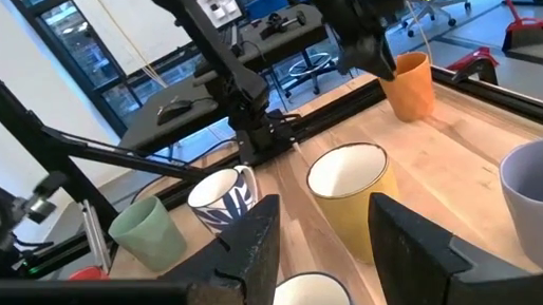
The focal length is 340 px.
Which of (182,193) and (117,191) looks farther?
(117,191)

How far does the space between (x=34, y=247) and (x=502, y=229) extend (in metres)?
0.91

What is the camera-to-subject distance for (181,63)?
10.376ft

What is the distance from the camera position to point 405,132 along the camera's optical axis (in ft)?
1.91

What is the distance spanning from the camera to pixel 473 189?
0.42 metres

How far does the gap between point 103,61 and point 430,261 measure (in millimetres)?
3773

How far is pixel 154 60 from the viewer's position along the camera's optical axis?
314.7cm

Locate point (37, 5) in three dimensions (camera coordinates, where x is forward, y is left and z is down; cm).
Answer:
(311.4, 204.7, -128.9)

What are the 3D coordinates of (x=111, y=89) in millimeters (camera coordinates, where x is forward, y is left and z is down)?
(3496, 1580, -630)

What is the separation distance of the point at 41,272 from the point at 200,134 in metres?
0.52

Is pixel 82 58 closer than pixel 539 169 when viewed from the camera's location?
No

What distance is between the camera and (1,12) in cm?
300.7

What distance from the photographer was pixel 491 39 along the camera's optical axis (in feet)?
8.49

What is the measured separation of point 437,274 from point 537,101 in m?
0.55

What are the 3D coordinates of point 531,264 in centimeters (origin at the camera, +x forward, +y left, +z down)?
(31.1, -24.9, 10.7)

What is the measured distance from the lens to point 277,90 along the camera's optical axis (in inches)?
133.71

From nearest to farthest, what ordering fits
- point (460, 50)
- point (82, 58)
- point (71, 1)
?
point (460, 50) < point (71, 1) < point (82, 58)

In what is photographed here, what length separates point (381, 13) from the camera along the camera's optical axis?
47.5 centimetres

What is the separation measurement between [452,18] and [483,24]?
45.5 cm

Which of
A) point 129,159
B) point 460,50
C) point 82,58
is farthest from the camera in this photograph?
point 82,58

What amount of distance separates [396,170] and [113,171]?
147.06 inches

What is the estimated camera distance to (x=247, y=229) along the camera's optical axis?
3.09 inches

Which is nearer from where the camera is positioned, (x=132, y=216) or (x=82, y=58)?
(x=132, y=216)
